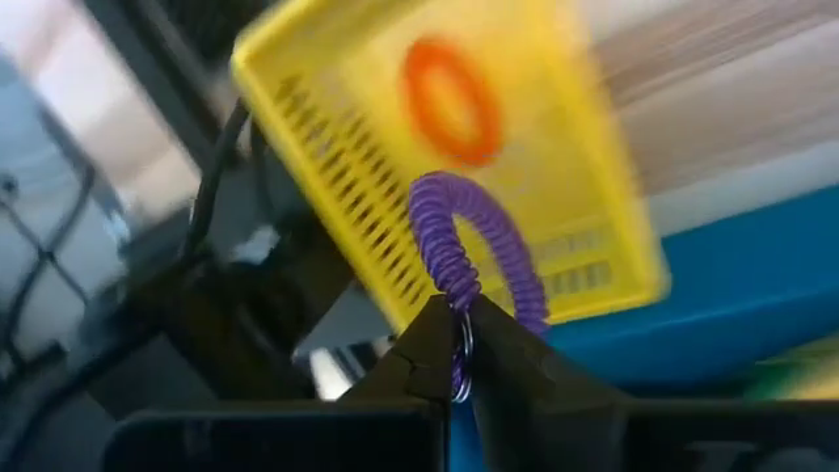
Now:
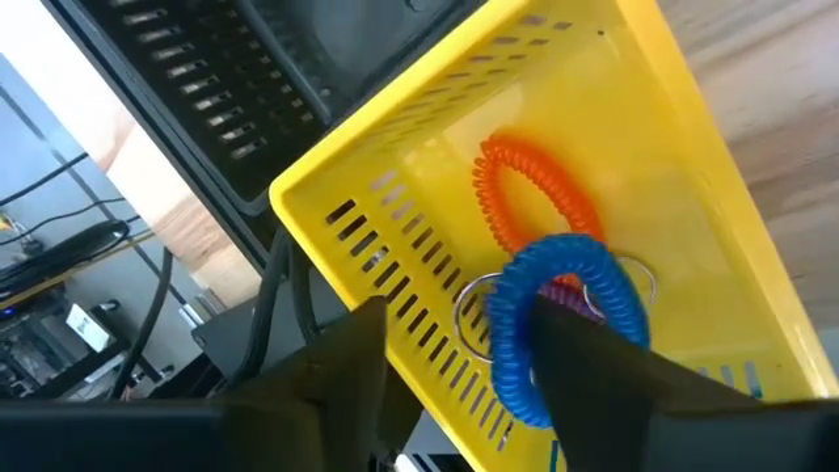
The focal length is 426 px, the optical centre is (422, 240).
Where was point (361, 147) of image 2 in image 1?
[311, 22]
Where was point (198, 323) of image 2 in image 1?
[122, 234]
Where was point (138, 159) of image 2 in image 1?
[70, 60]
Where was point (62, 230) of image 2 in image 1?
out of view
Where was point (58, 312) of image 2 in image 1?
out of view
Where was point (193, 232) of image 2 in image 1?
[123, 143]
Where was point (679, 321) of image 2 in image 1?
[551, 198]
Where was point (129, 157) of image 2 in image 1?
[58, 59]
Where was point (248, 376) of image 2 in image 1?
[190, 249]
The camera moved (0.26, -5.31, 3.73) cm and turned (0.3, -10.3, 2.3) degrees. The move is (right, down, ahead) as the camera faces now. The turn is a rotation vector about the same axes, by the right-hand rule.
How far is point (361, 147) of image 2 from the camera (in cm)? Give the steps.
Same point in image 1: (311, 22)
Lens distortion: small
Corrected for the turn = (311, 22) rotated by (-0.3, 10.3, -2.3) degrees = (382, 35)
Parallax in y = 35 - 147 = -112 px
Pixels from centre = 35 - 240 = -205 px
Depth = (focal length · move down - pixels from centre · move ahead) / parallax = (426 · (-5.31) - (-205) · 3.73) / (-112) = (-2262.06 - (-764.65)) / (-112) = -1497.41 / (-112) = 13.4 cm
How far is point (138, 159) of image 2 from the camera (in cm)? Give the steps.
Same point in image 1: (70, 60)
Lens distortion: small
Corrected for the turn = (70, 60) rotated by (-0.3, 10.3, -2.3) degrees = (178, 95)
Parallax in y = 95 - 159 = -64 px
Pixels from centre = 95 - 240 = -145 px
Depth = (focal length · move down - pixels from centre · move ahead) / parallax = (426 · (-5.31) - (-145) · 3.73) / (-64) = (-2262.06 - (-540.85)) / (-64) = -1721.21 / (-64) = 26.9 cm
